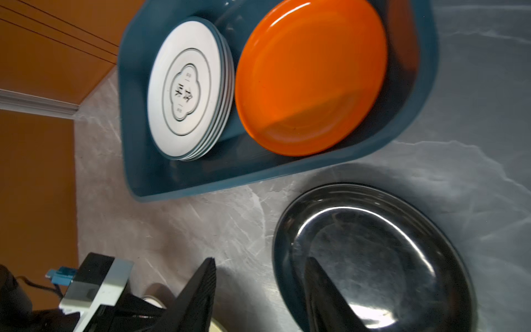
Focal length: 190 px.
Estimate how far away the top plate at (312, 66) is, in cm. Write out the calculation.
Actual size ≈ 14.7 cm
Edges: (236, 78), (383, 78)
Apparent size = 383 - 236 = 147 px
Depth = focal length · actual size / apparent size = 190 · 14.7 / 147 = 19.0 cm
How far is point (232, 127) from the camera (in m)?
0.253
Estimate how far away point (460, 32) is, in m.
0.139
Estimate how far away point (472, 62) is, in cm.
13.6
